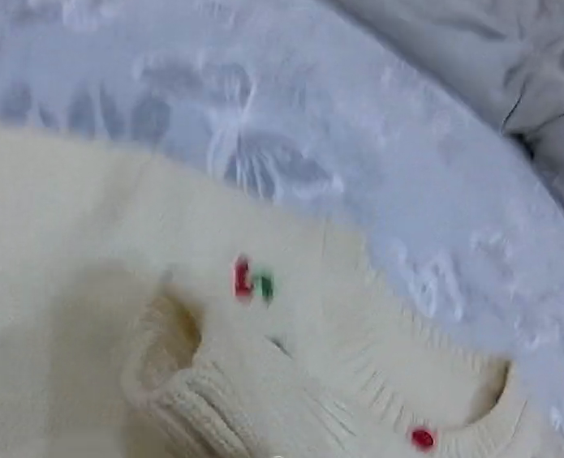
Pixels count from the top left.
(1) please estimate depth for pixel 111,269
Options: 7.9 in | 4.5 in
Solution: 7.9 in
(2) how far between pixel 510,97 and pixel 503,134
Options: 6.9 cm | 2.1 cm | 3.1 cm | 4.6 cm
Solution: 6.9 cm
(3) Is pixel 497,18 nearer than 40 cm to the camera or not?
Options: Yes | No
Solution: No
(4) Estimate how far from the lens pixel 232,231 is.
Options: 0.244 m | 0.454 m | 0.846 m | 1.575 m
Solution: 0.244 m
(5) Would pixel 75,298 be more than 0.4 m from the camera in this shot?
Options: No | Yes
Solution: No
